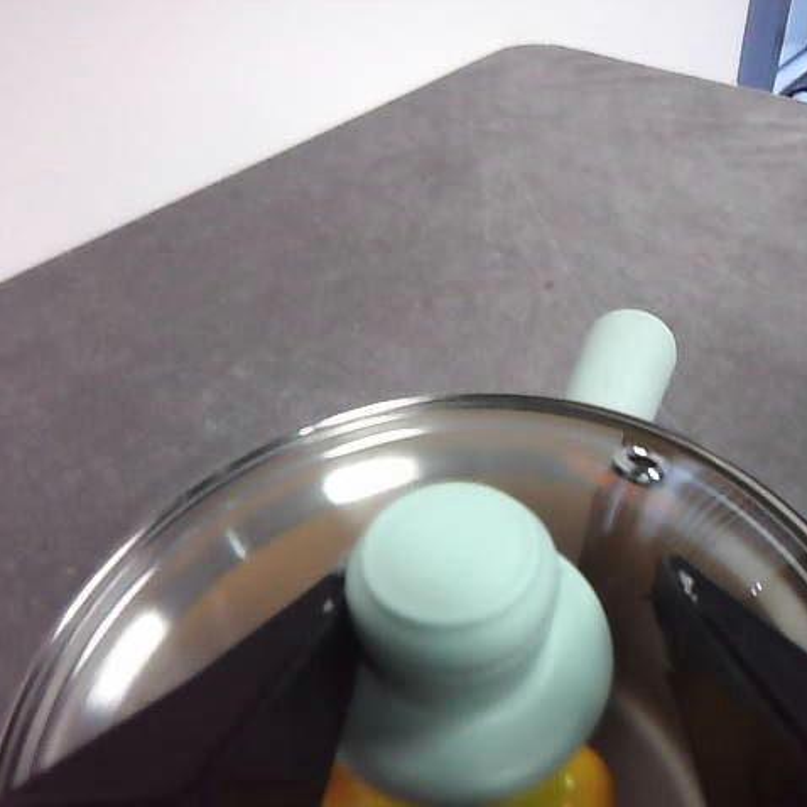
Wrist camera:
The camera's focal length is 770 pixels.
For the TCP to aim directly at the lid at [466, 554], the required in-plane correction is 0.2 in to the left and 0.6 in up.
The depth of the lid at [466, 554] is 4.2 in.
